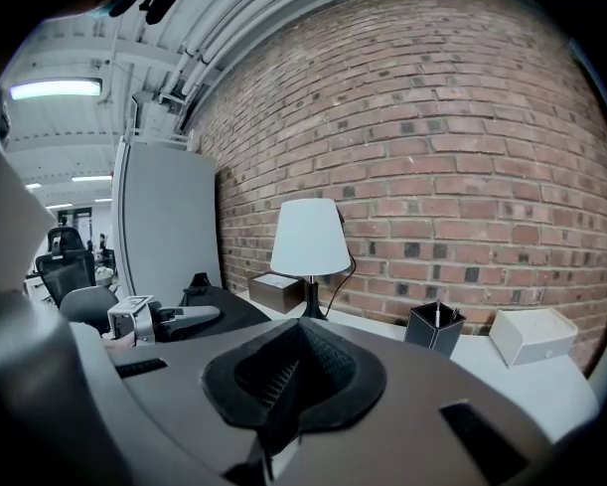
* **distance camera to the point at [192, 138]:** 1010 millimetres
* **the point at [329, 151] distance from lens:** 460 millimetres
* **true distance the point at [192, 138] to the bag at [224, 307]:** 1573 millimetres
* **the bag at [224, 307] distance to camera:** 250 millimetres
